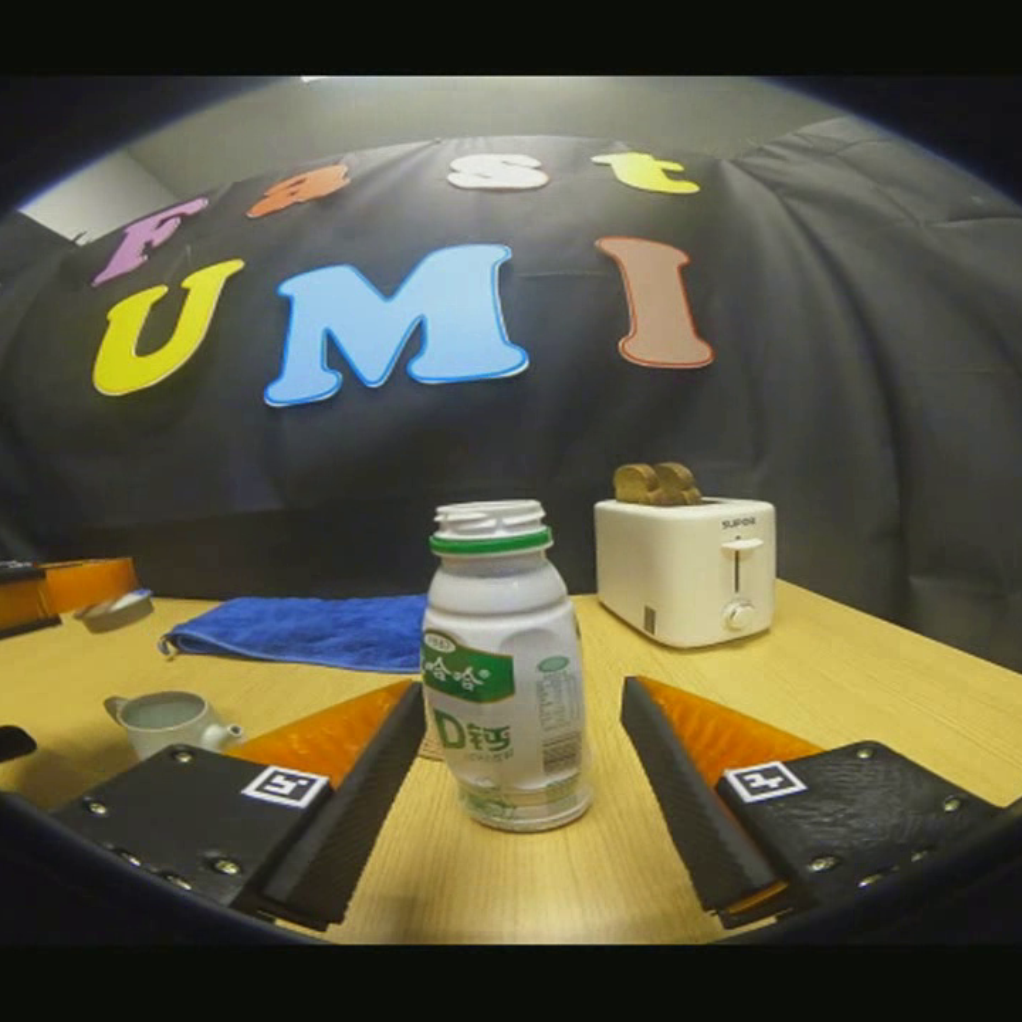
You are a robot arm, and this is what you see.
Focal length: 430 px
Counting pixel columns from the left edge, does the bottle located at (500, 629) sit in a lower-numbered column than the toaster located at (683, 555)?
Answer: yes
Is it true that the toaster located at (683, 555) is closer to the camera than the lid located at (494, 527)?
Answer: no
When the wrist drifts left in the image from above the toaster located at (683, 555), is it going away from or toward the bottle located at (500, 629)?
Answer: toward
Adding atmospheric haze in post, where far objects fade toward gray, which of the lid located at (494, 527) or the toaster located at (683, 555) would fade more toward gray?
Answer: the toaster
